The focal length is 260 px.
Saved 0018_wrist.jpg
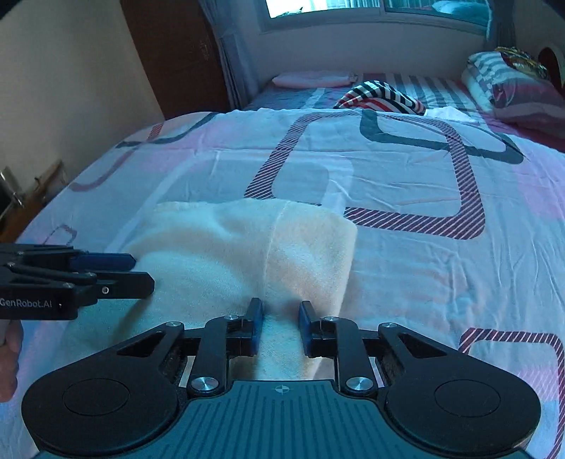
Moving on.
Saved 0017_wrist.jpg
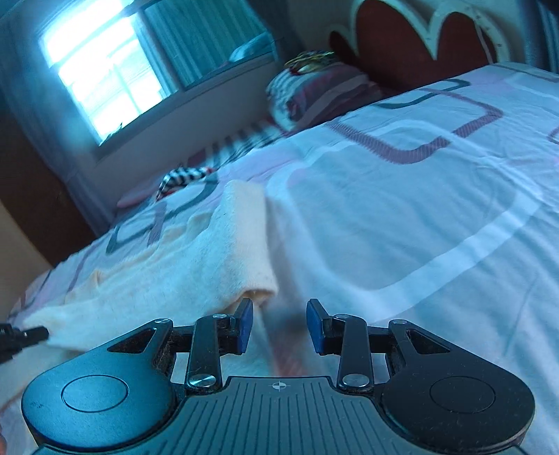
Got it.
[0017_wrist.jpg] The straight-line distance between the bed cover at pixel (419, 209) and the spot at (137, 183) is 1.989 m.
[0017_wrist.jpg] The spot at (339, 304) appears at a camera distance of 0.159 m.
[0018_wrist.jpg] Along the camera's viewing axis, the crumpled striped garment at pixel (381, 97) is 0.683 m out.
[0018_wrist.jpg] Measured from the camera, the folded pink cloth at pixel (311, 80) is 1.320 m away.
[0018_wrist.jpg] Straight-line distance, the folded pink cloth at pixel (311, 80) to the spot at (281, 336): 1.568 m.
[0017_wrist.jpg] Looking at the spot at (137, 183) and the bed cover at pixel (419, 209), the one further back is the spot at (137, 183).
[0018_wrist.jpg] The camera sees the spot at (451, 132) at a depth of 0.291 m.
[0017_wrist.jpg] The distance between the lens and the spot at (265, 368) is 0.140 m.
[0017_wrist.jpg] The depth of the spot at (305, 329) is 0.156 m.
